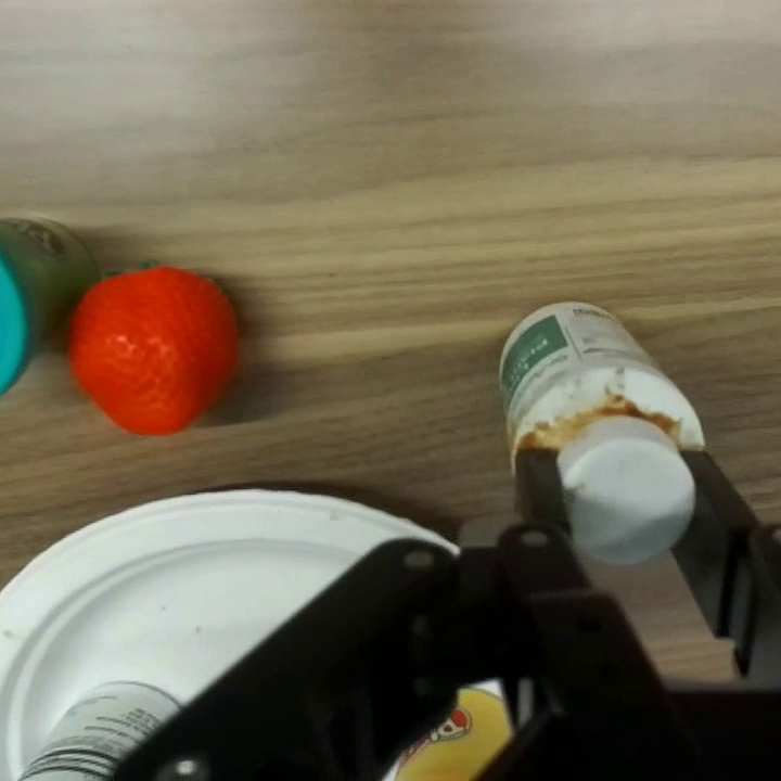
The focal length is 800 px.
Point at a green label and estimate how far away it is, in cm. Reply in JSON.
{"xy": [538, 343], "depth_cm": 20.4}
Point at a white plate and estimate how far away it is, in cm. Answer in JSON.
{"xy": [162, 589], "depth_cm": 26.4}
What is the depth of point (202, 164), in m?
0.229
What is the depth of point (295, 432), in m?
0.253
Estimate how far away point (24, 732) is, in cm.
27.1
